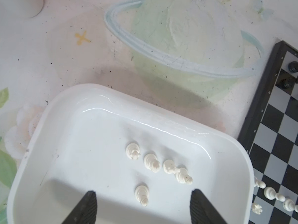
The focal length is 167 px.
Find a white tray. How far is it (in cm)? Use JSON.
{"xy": [78, 168], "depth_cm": 22.5}
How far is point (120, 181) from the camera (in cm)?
23.0
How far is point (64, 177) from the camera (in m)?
0.221
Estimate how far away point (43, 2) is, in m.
0.246
